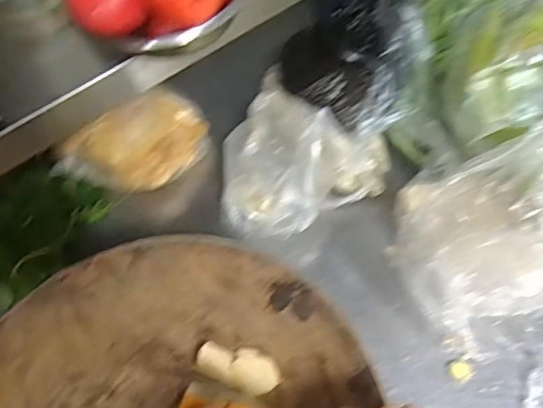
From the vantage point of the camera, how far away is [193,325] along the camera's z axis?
1.812 ft

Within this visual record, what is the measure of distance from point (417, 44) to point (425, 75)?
4.3 cm

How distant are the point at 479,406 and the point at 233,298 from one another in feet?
1.00

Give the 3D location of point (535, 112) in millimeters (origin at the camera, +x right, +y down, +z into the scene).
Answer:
(275, -96, 510)

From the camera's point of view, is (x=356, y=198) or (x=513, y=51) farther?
(x=356, y=198)

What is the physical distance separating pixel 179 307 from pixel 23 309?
0.17 m

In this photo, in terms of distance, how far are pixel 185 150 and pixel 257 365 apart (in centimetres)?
33.0

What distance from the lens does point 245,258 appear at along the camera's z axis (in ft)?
1.91

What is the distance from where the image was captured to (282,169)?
2.133 feet

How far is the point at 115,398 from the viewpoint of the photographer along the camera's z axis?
516 millimetres

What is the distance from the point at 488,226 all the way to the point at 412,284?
11.6 centimetres

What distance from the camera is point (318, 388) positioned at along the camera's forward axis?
19.95 inches

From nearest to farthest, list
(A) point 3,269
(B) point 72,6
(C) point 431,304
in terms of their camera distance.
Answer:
(B) point 72,6 → (C) point 431,304 → (A) point 3,269

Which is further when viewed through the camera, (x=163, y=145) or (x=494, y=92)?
(x=163, y=145)

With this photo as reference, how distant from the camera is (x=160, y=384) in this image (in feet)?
1.67

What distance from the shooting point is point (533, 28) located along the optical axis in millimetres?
544

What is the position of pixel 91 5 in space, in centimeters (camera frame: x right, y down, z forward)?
(-13.8, -15.3, 39.3)

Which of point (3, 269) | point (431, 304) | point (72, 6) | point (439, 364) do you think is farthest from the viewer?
point (3, 269)

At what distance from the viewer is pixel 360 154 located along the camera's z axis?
671 mm

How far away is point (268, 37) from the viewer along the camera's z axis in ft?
2.70

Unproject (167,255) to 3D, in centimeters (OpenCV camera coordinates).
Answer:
(-12.1, 5.9, 59.2)

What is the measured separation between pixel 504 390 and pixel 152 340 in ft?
1.31
